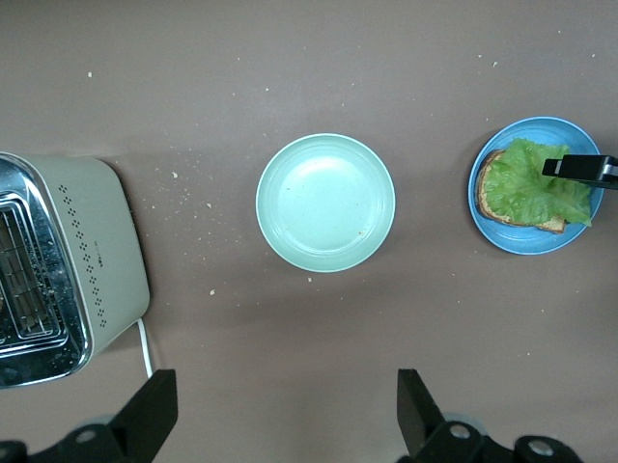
Operator: Hey, could you tell me where the toast slice sits relative to the gripper camera? Give me x, y, z in centimetres, with the axes defined as x right, y up, z forward.
Robot: (35.3, 1.4, 53.9)
Operator: Give the position of the toaster in the camera frame (x right, y up, z forward), in centimetres.
Robot: (-24.9, -5.1, 38.8)
